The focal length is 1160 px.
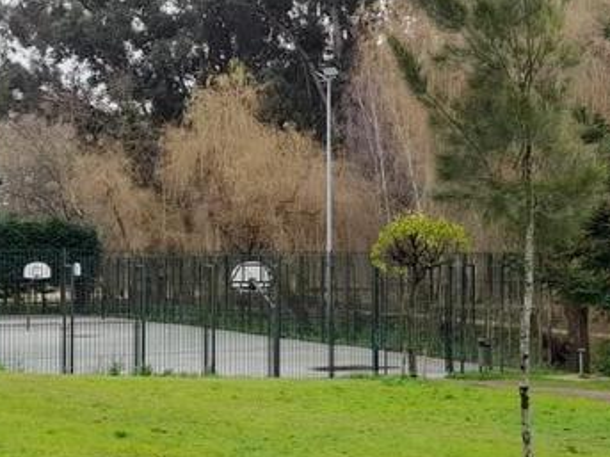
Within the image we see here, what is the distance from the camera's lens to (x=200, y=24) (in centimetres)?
5039

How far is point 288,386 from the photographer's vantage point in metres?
19.7

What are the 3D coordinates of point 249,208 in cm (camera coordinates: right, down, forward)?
(-193, -68, 4017)

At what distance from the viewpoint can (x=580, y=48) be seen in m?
9.87

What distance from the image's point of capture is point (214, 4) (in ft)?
164

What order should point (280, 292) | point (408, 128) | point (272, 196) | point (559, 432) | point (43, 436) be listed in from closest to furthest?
point (43, 436), point (559, 432), point (280, 292), point (408, 128), point (272, 196)

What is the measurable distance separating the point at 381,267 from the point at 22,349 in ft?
26.9

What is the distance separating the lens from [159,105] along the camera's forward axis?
2035 inches

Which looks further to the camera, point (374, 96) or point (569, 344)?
point (374, 96)

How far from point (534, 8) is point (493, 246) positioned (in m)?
18.7

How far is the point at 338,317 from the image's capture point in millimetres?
27343

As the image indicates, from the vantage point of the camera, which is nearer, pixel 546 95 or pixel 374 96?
pixel 546 95

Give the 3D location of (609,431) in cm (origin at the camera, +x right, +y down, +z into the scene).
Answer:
(414, 277, 1602)

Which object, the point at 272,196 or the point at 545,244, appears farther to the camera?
the point at 272,196

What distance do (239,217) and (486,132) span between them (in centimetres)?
3108

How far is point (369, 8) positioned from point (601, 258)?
3402 centimetres

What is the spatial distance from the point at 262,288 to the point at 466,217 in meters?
5.13

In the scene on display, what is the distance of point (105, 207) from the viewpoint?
44.6 metres

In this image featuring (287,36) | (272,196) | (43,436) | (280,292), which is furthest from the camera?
(287,36)

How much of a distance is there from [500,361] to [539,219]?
15.5 m

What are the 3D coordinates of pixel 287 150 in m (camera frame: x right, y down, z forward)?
(-0.65, -2.79, 41.28)

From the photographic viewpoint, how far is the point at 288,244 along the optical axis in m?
40.1

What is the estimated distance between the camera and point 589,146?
12.5 m
